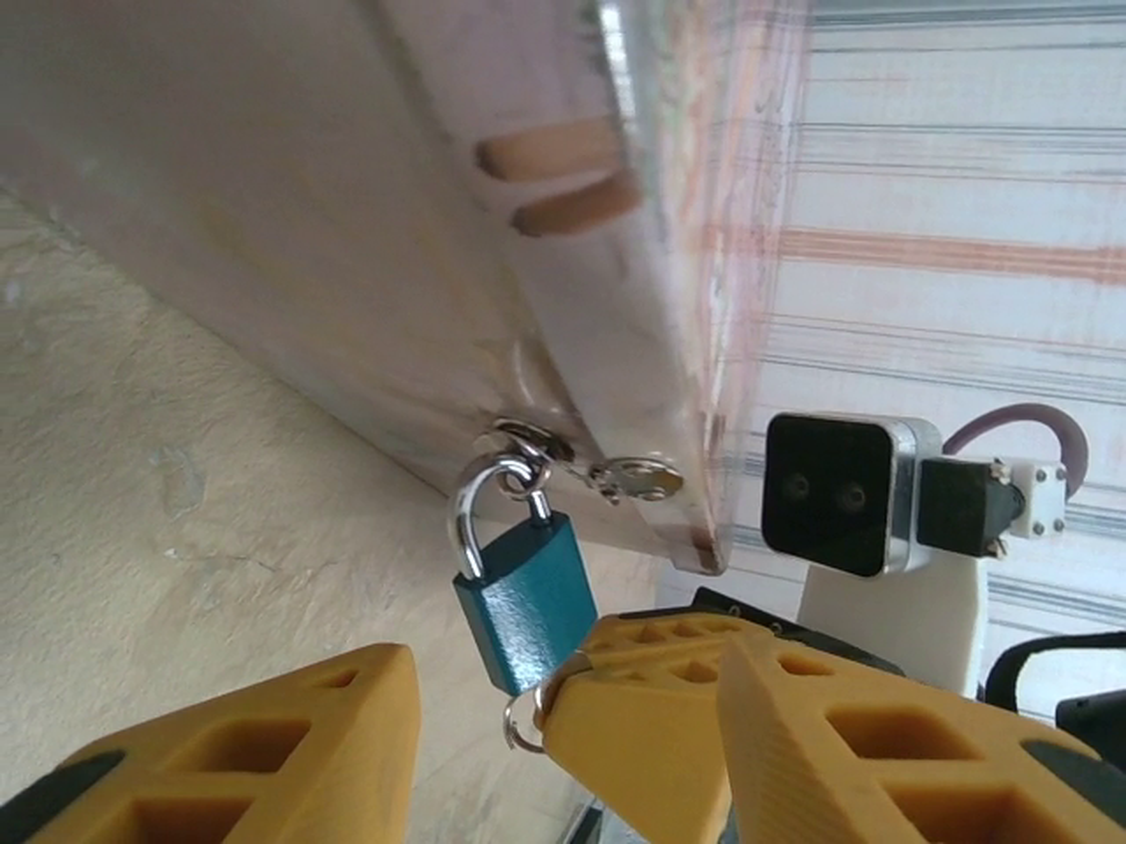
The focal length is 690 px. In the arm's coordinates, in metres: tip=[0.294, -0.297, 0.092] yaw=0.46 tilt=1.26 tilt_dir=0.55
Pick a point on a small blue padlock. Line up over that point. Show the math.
Small blue padlock: at (523, 602)
Going straight down, the gripper lands at: (143, 578)
Error right in the image ≈ 0.015 m
Error up in the image ≈ -0.001 m
Image right, in the arm's axes = (cos(yaw), sin(yaw)) = (cos(0.46), sin(0.46)) = (0.896, 0.444)
Image up, in the arm's axes = (-sin(yaw), cos(yaw)) = (-0.444, 0.896)
Move = error right · image right + error up · image up = 0.015 · (0.896, 0.444) + (-0.001) · (-0.444, 0.896) = (0.014, 0.006) m
Target = tip + move = (0.294, -0.297) + (0.014, 0.006) = (0.308, -0.291) m
Distance to move = √(0.014² + 0.006²) = 0.015 m
Lined up to begin with (within 0.02 m)? 0.015 < 0.02, so yes
